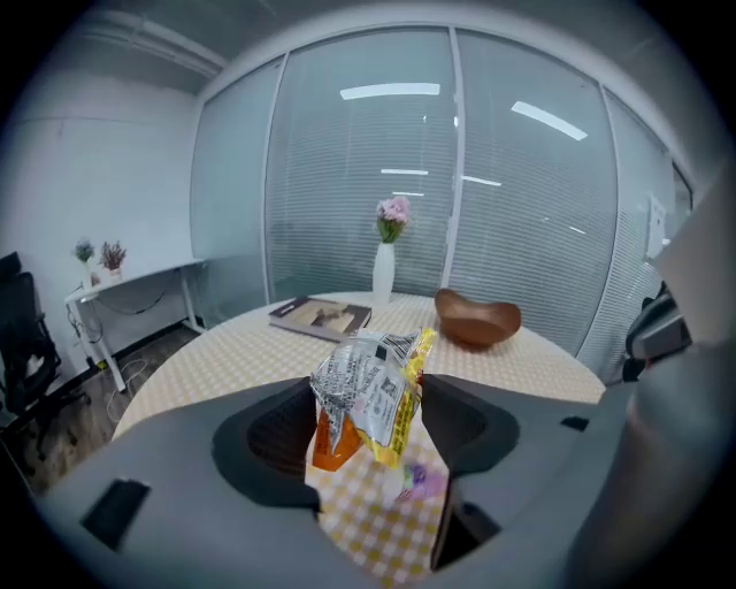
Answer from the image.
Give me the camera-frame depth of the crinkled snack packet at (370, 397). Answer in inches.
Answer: 2.6 inches.
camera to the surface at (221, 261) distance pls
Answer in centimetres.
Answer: 112.7 centimetres.
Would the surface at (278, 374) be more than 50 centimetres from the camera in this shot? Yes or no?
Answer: No.
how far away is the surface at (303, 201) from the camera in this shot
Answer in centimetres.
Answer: 86.1 centimetres.
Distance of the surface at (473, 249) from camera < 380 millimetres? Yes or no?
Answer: No.
